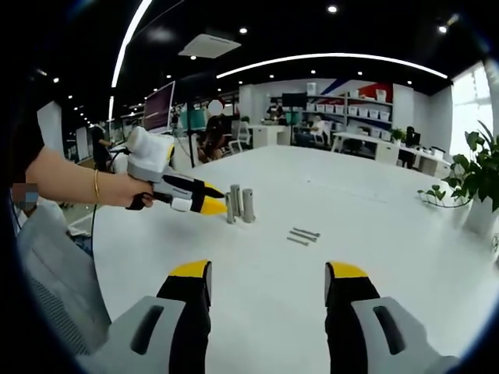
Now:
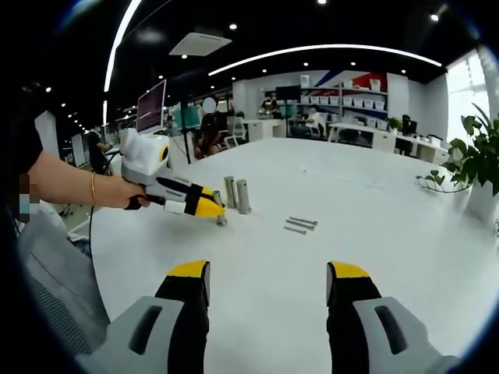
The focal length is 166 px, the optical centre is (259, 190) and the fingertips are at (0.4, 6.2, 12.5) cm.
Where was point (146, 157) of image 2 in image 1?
[156, 154]
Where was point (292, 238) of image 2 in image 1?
[294, 248]
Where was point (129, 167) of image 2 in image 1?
[137, 165]
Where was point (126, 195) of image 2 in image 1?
[131, 193]
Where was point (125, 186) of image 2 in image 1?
[130, 184]
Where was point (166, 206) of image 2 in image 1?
[173, 203]
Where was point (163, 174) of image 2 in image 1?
[169, 173]
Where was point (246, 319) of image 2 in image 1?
[247, 323]
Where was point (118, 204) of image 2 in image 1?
[121, 202]
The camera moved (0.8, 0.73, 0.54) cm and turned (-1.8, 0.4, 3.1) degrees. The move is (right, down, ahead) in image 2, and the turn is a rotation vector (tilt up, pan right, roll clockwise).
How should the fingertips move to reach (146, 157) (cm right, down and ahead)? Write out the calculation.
Same point in image 1: (156, 154)
Lens distortion: too large to triangulate
Depth: about 18.2 cm
Right of the camera: about -15.4 cm
Down from the camera: about -4.5 cm
From the fingertips = (right, down, depth) - fingertips = (-15.4, -4.5, 18.2) - (0.4, 6.2, 12.5) = (-15.8, -10.7, 5.7) cm
Between the fingers? no
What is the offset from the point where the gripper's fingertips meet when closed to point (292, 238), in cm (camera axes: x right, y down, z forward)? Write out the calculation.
Same point in image 1: (294, 248)
Lens distortion: small
With the camera's turn undone = (294, 248) rotated by (1.8, -0.4, -3.1) degrees = (295, 240)
Shift in x = 295 - 292 = 3 px, too small to triangulate
Depth: about 24.9 cm
Right of the camera: about 5.1 cm
Down from the camera: about 7.5 cm
From the fingertips = (right, down, depth) - fingertips = (5.1, 7.5, 24.9) - (0.4, 6.2, 12.5) = (4.7, 1.3, 12.4) cm
Between the fingers? no
